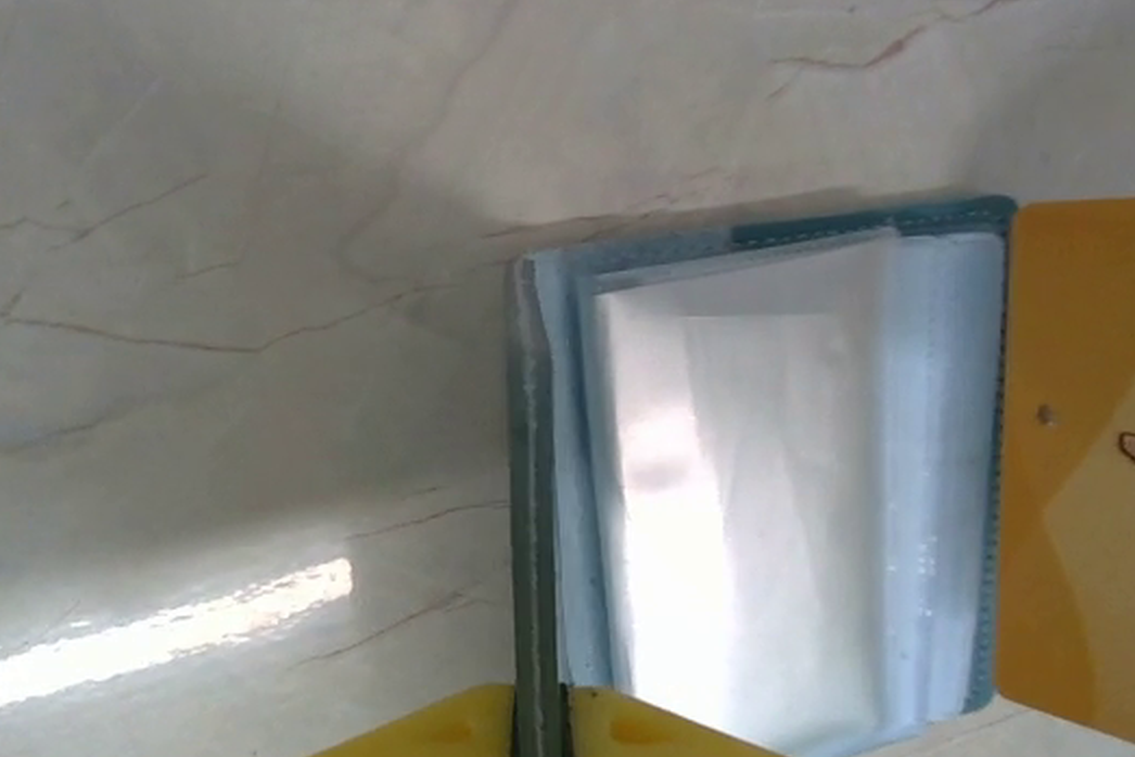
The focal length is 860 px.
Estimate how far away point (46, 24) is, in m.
0.100
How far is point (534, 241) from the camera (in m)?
0.127
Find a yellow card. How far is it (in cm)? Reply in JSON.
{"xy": [1127, 473], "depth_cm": 12.8}
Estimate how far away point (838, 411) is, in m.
0.140
